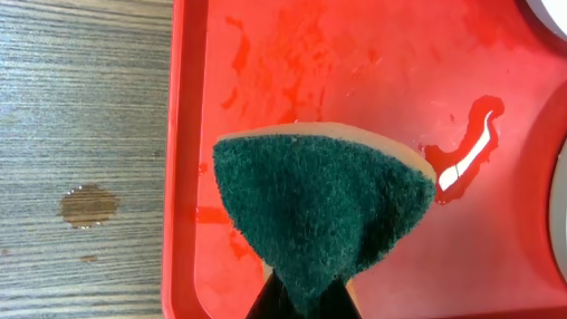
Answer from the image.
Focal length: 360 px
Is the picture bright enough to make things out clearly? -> Yes, it's well lit, and the main items are easy to see.
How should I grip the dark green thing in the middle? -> Gently squeeze its sides.
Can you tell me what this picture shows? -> A dark green sponge-like item with a tan layer is at the black gripper tips over a wet red tray on a wood-grain surface, with parts of white objects at the right edge.
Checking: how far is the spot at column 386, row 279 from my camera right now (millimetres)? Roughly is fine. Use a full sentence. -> The spot at column 386, row 279 is at a depth of 202 mm.
